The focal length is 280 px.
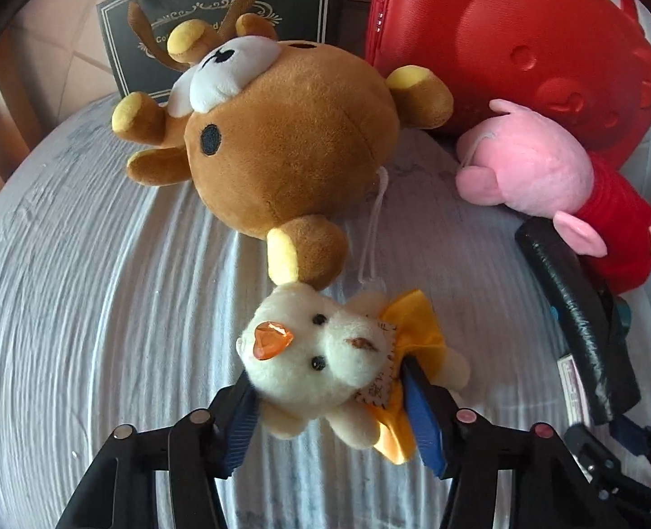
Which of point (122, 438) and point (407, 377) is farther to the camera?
point (407, 377)

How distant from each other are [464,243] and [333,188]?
4.05 inches

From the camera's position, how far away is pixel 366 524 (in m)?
0.086

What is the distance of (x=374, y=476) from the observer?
10.0 cm

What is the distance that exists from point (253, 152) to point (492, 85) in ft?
0.565

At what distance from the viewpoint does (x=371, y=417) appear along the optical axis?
92 mm

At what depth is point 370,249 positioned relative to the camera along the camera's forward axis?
0.157 m

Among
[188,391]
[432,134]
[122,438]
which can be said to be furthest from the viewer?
[432,134]

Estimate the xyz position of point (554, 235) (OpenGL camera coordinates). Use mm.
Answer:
(149, 23, -136)

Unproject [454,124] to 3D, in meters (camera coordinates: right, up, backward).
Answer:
(0.103, 0.116, -0.189)

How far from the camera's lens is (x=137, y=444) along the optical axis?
0.058m

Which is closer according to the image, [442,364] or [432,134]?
[442,364]

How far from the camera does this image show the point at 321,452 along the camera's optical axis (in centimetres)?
10.6

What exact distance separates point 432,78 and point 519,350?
164mm

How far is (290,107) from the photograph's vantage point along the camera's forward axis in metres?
0.096

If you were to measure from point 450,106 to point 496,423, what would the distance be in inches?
6.87

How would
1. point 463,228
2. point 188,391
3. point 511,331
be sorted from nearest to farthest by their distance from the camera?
point 188,391
point 511,331
point 463,228

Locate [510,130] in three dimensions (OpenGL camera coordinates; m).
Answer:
(0.109, 0.084, -0.126)

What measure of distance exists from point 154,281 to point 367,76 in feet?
0.526

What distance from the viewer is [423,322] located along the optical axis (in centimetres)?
11.1

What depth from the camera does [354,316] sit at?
9.8 cm

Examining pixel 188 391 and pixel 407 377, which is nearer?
pixel 407 377

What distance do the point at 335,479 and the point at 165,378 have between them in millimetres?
98
